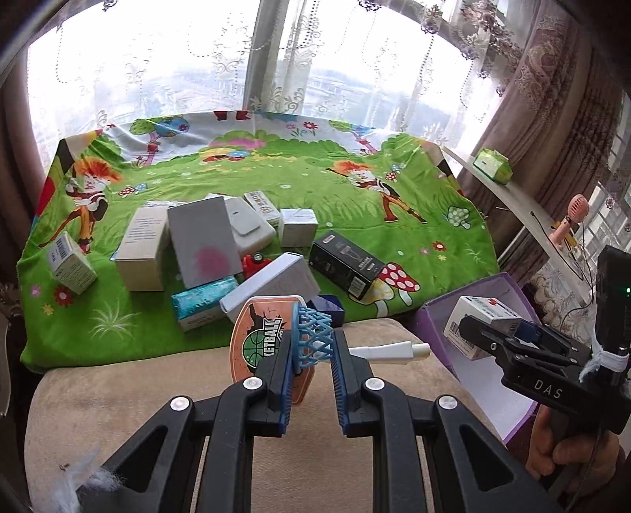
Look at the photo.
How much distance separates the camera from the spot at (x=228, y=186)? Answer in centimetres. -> 39.7 cm.
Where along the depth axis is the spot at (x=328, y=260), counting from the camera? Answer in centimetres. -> 28.0 cm.
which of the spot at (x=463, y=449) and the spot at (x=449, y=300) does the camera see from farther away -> The spot at (x=449, y=300).
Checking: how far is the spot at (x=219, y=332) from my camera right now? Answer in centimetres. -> 22.5 cm.
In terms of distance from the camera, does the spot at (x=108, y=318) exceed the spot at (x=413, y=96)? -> No.
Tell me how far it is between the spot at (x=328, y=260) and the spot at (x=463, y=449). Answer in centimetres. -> 24.6 cm.
